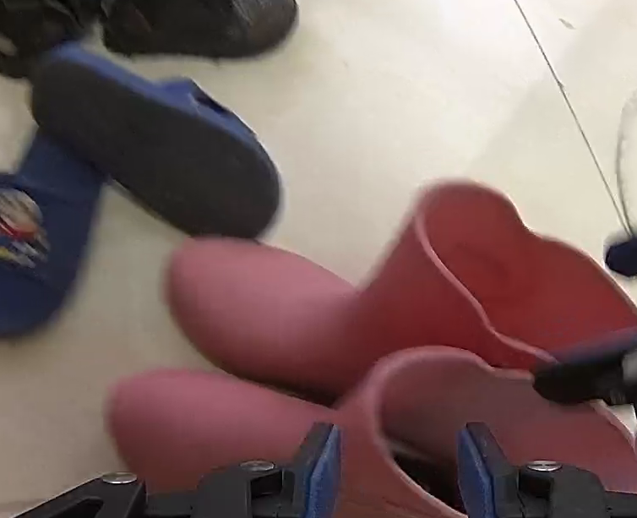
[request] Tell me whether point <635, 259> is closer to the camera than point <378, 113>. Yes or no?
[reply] yes
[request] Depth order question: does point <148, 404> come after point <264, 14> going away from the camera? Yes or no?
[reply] no
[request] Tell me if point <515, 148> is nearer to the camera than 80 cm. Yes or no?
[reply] yes
